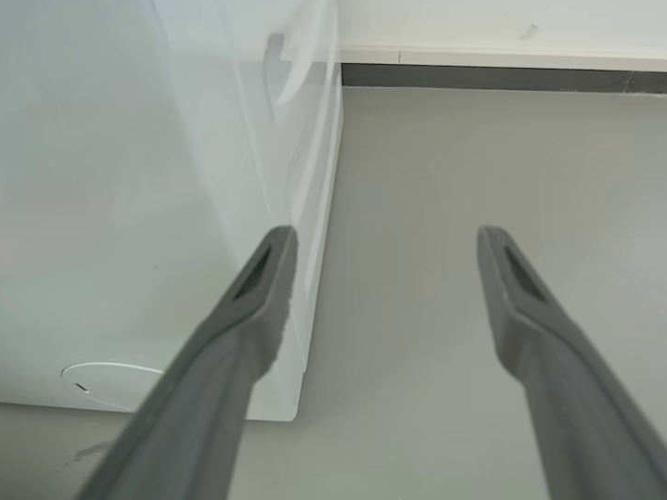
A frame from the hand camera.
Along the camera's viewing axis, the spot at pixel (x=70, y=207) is 21.3 cm out.
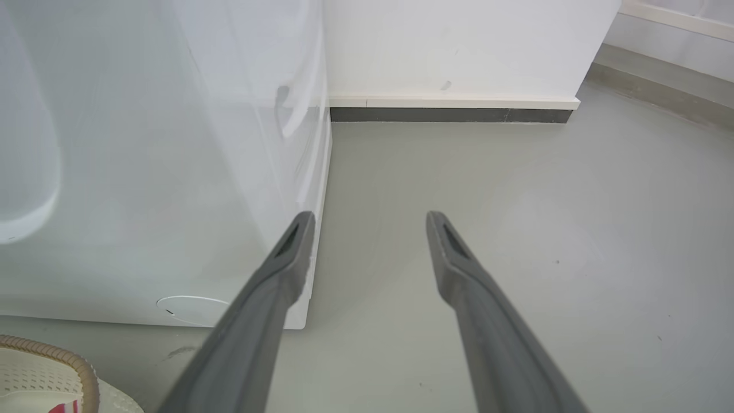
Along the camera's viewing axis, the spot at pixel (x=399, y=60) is 70.9 cm out.
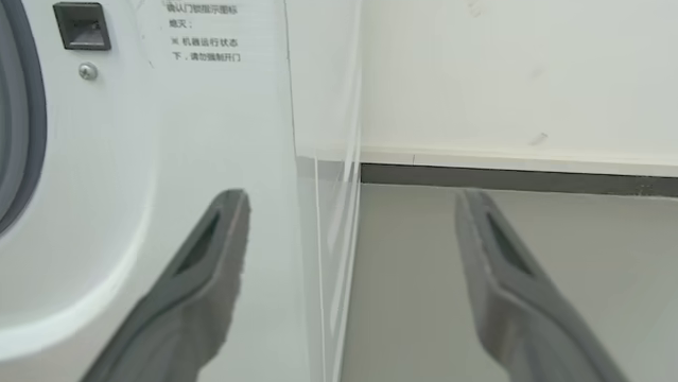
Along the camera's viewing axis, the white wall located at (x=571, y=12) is 76.8 cm out.
